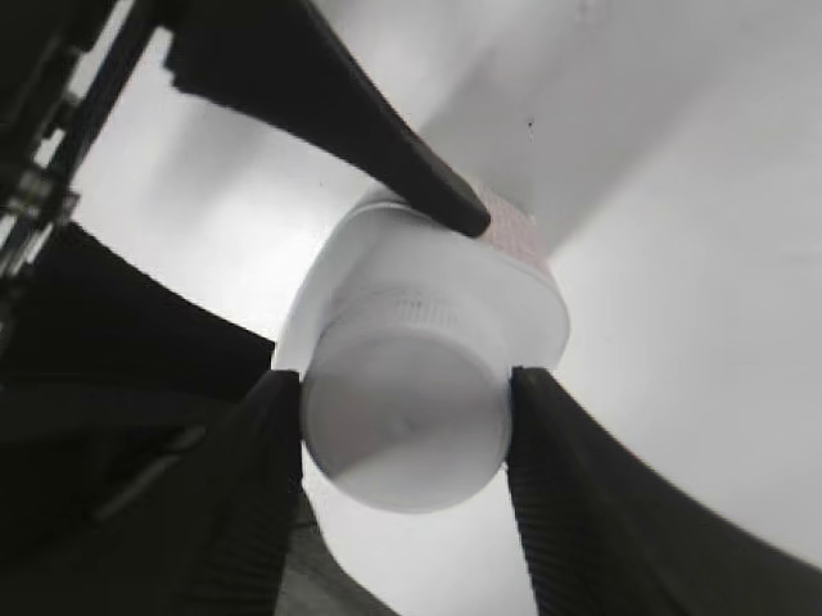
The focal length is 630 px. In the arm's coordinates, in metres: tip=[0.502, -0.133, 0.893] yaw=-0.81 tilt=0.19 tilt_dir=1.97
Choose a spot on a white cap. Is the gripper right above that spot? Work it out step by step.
White cap: pixel (401, 449)
Going straight down, the gripper lands at: (408, 416)
Error right in the image ≈ 0.000 m
Error up in the image ≈ -0.001 m
Image right, in the arm's axes = (cos(yaw), sin(yaw)) = (cos(-0.81), sin(-0.81)) = (0.689, -0.724)
Image up, in the arm's axes = (-sin(yaw), cos(yaw)) = (0.724, 0.689)
Move = error right × image right + error up × image up = 0.000 × (0.689, -0.724) + (-0.001) × (0.724, 0.689) = (-0.001, -0.001) m
New position = tip + move = (0.502, -0.133) + (-0.001, -0.001) = (0.501, -0.134) m
Distance to move = √((-0.001)² + (-0.001)²) = 0.001 m
Lined up (within 0.02 m)? 0.001 < 0.02, so yes
